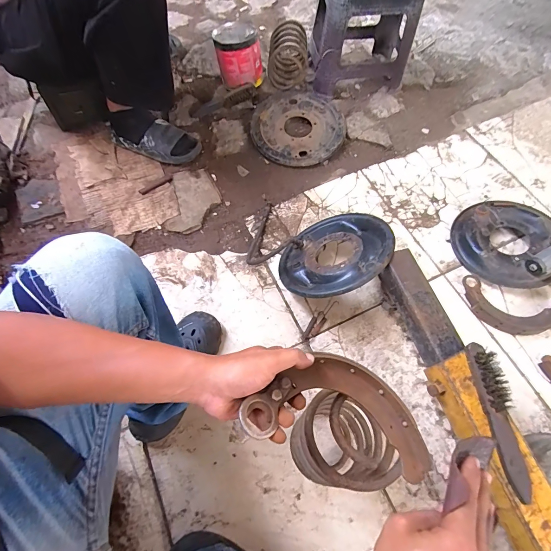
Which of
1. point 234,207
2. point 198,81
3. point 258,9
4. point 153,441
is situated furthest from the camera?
point 258,9

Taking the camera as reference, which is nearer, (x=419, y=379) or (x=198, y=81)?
(x=419, y=379)

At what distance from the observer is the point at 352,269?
2.275 ft

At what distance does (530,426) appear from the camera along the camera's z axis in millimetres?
672

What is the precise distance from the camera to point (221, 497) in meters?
0.625

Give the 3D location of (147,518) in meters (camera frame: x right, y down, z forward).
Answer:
(-0.244, 0.461, 0.606)

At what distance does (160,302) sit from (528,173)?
1.107 metres

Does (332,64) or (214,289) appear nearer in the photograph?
(214,289)

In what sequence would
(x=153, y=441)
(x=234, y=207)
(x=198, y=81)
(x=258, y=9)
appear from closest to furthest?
(x=153, y=441) → (x=234, y=207) → (x=198, y=81) → (x=258, y=9)

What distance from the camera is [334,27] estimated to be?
94.5 cm

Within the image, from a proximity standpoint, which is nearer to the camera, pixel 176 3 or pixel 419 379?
pixel 419 379

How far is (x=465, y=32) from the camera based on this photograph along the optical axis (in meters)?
1.256

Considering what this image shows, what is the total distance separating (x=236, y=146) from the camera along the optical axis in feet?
3.398

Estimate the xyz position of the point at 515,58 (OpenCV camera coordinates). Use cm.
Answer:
(87.0, -78.8, 115.8)

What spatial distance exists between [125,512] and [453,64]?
169.1 centimetres

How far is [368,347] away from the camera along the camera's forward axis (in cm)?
74.7

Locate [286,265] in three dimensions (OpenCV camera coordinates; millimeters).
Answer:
(27, -24, 778)

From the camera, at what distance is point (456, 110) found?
108.5cm

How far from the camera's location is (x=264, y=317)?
2.587 feet

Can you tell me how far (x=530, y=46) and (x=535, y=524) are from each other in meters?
1.506

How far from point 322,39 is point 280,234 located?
651mm

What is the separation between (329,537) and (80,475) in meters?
0.491

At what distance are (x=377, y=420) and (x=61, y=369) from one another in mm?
344
